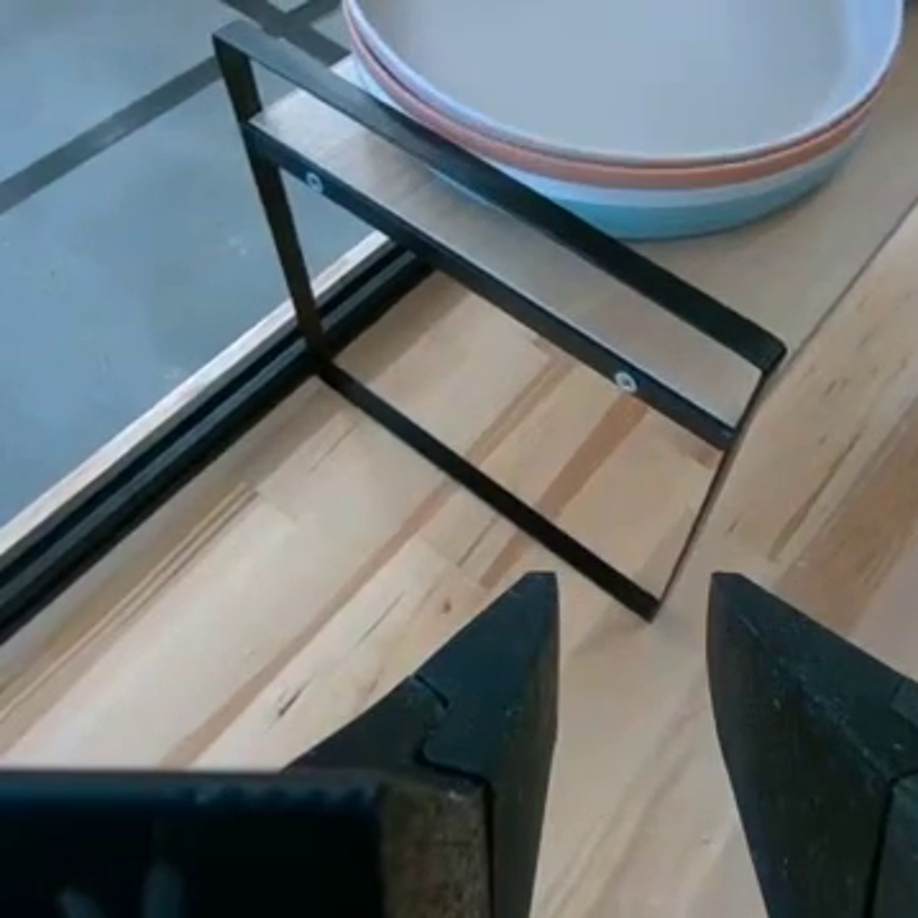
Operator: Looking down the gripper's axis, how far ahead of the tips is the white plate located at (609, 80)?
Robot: 232 millimetres from the fingertips.
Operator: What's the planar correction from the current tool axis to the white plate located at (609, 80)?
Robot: Move 4 millimetres to the right and 85 millimetres up.
